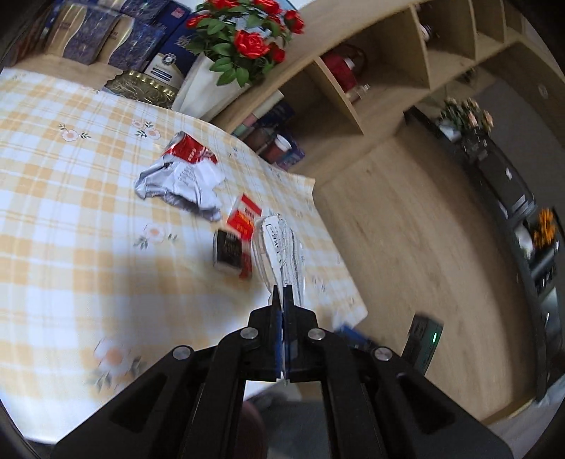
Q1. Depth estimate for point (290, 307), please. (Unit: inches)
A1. 4.0 in

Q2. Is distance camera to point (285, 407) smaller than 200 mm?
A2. Nope

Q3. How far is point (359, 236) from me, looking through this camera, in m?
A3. 0.838 m

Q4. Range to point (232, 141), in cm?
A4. 58.5 cm

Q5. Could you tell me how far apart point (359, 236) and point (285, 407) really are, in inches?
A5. 26.5 in

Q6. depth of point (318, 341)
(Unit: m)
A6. 0.073 m

